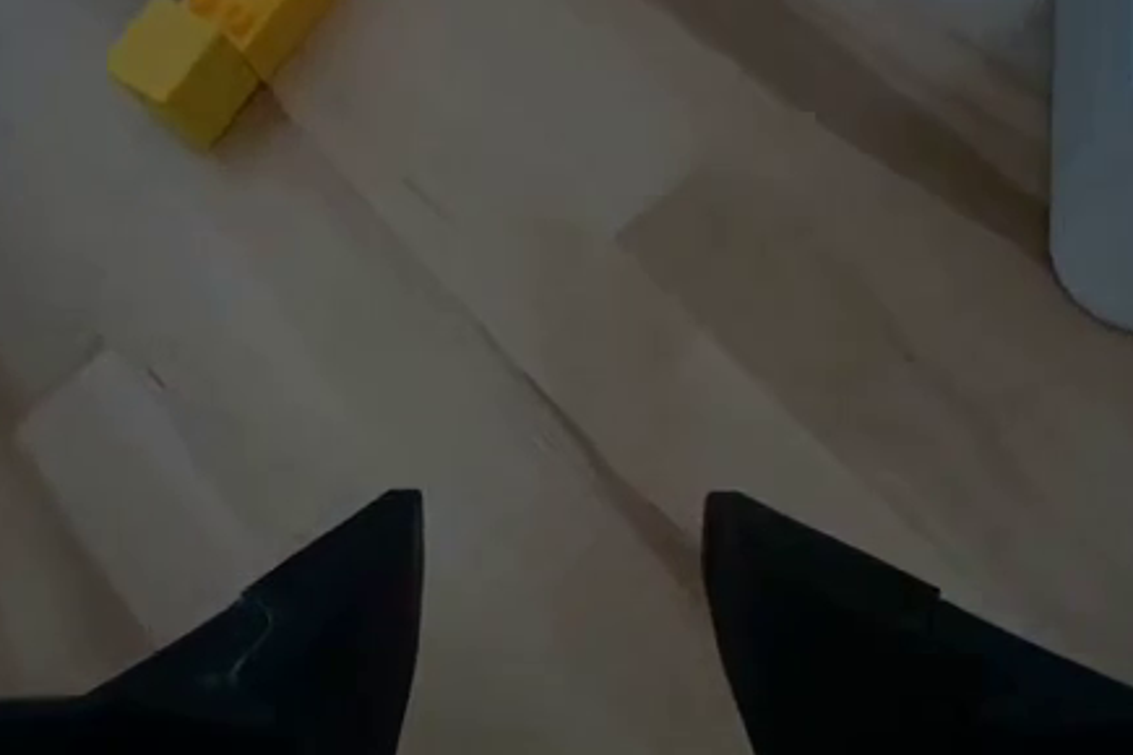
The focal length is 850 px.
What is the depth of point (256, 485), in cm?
25.1
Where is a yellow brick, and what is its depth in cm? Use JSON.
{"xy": [178, 61], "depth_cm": 25.6}
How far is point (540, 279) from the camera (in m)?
0.252
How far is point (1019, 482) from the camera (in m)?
0.218
